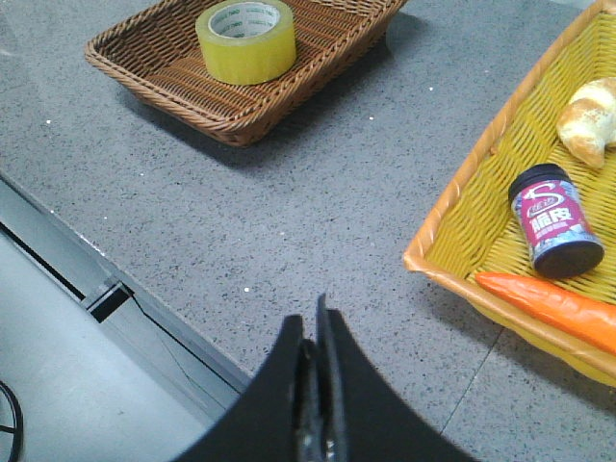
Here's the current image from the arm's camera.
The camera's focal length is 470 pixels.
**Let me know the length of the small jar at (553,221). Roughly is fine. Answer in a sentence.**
Based on the photo, the length of the small jar at (553,221) is estimated at 9 centimetres.

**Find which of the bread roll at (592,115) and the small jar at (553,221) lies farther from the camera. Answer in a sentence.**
From the camera's viewpoint, the farther of the bread roll at (592,115) and the small jar at (553,221) is the bread roll.

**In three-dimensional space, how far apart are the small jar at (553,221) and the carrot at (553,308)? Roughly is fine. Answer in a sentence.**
Measured point to point, the small jar at (553,221) and the carrot at (553,308) are 6 centimetres apart.

